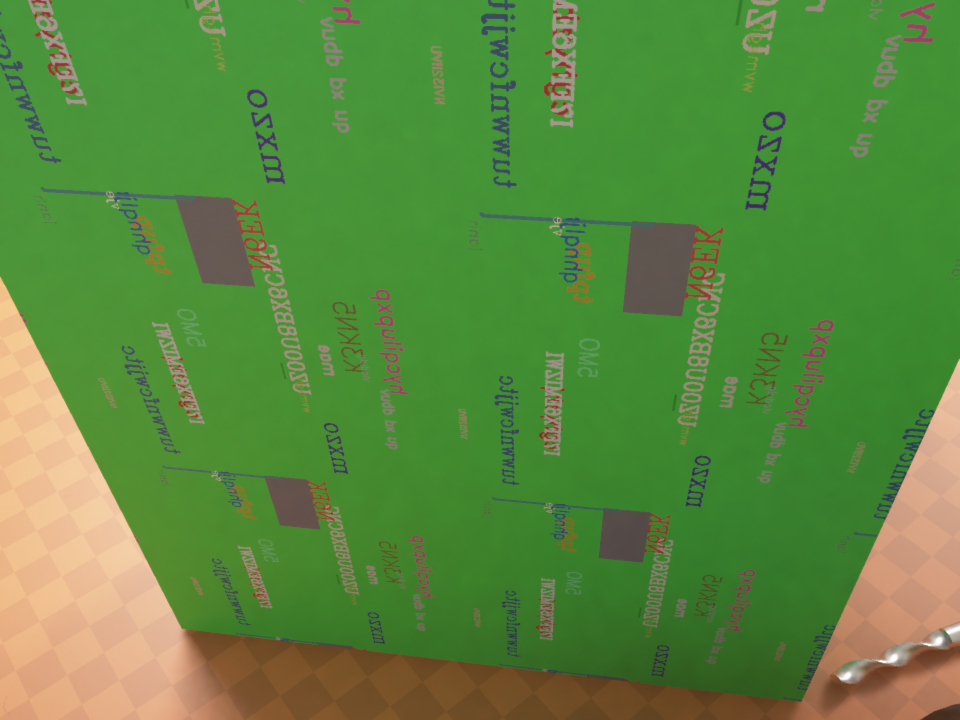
From the lens, the spot at pixel [569, 394] is about 21.2 cm away.
The spot at pixel [628, 282] has a depth from the camera of 18.7 cm.
With the spot at pixel [501, 144] set to zero depth, the spot at pixel [559, 374] sits at 4.0 cm.
Between the spot at pixel [235, 687] and the spot at pixel [909, 53], the object deeper in the scene is the spot at pixel [235, 687].
